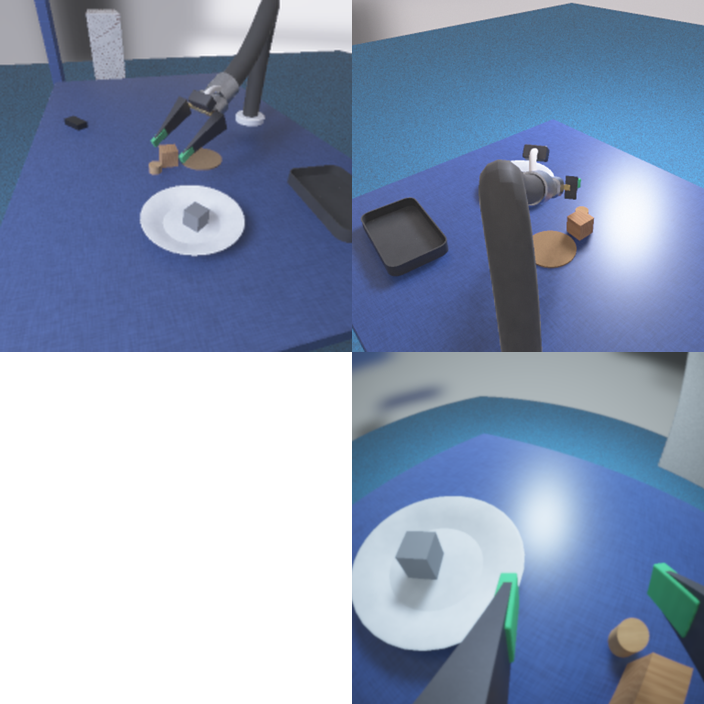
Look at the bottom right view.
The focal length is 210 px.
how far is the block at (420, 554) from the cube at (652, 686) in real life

201 mm

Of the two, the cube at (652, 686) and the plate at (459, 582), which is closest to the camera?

the cube

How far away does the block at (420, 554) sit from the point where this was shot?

159 mm

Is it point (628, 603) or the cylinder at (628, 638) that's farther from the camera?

point (628, 603)

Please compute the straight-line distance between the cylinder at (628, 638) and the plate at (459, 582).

154 mm

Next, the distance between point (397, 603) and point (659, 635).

245 mm

